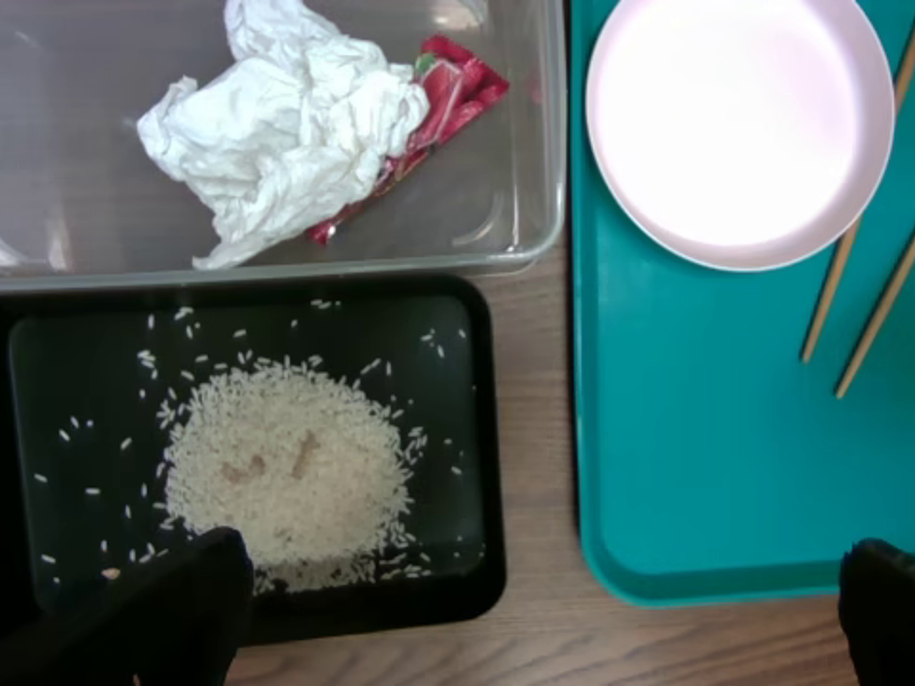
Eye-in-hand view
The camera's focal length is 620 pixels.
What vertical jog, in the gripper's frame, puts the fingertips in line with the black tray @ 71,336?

down by 0.07 m

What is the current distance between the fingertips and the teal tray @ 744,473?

0.32 m

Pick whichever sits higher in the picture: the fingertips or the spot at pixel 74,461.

the spot at pixel 74,461

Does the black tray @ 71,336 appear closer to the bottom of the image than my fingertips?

no

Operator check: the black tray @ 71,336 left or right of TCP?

left

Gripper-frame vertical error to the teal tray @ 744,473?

down by 0.17 m

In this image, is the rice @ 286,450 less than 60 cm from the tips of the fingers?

yes

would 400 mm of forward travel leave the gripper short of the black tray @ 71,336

no

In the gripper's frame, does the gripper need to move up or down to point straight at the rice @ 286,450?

down

